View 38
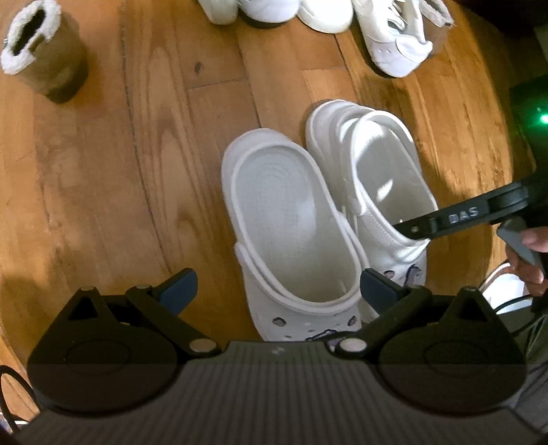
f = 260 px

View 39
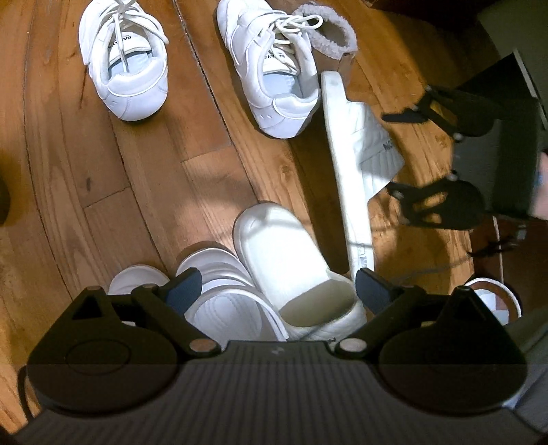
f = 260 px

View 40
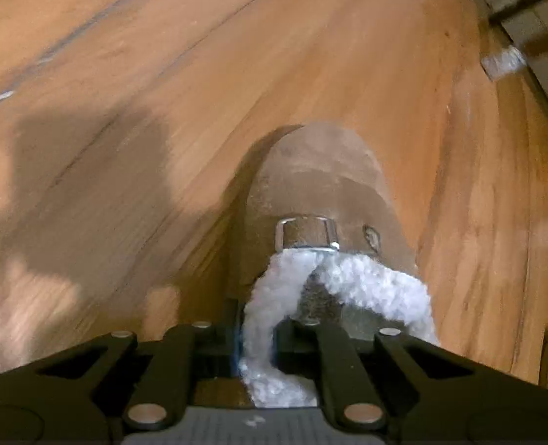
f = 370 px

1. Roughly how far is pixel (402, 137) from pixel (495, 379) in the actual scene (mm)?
The Euclidean distance from pixel (402, 137) to pixel (495, 379) measures 305 mm.
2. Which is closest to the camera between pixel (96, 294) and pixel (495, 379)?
Between pixel (495, 379) and pixel (96, 294), the nearer to the camera turns out to be pixel (495, 379).
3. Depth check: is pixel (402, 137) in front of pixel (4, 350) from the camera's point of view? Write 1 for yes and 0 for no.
0
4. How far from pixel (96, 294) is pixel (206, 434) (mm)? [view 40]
Pixel (96, 294) lies at a distance from pixel (206, 434) of about 126 mm.
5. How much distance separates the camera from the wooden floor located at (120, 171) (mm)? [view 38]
Along the camera's viewing axis, the wooden floor located at (120, 171) is 226 mm out.
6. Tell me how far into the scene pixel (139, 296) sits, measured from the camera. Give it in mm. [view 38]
The camera's distance to pixel (139, 296) comes out to 85 mm.
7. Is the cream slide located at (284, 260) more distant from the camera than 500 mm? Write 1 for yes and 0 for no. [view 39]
0
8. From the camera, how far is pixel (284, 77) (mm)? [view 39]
The depth of pixel (284, 77) is 285 mm.
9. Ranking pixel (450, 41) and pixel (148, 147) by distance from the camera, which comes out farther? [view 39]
Checking pixel (450, 41) against pixel (148, 147), the farther from the camera turns out to be pixel (450, 41).
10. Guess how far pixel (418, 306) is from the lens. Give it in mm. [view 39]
The image puts pixel (418, 306) at a depth of 78 mm.
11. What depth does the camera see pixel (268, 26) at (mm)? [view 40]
From where the picture was taken, pixel (268, 26) is about 278 mm away.
